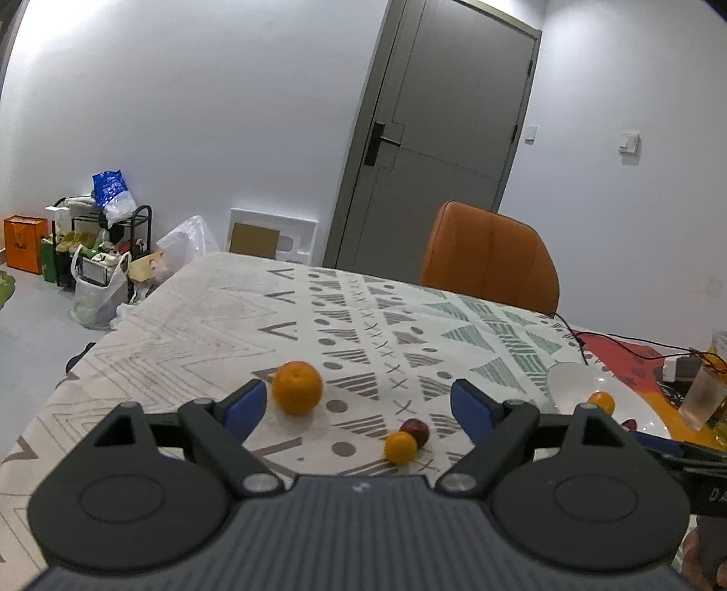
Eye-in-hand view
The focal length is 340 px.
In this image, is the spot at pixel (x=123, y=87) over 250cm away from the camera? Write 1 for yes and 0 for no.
0

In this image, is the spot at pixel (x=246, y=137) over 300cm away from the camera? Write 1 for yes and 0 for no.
0

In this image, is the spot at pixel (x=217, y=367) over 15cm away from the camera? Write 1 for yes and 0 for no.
1

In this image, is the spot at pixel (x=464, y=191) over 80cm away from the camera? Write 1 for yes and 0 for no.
1

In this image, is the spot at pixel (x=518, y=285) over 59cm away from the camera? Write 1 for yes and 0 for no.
1

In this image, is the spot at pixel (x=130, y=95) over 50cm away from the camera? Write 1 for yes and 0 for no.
1

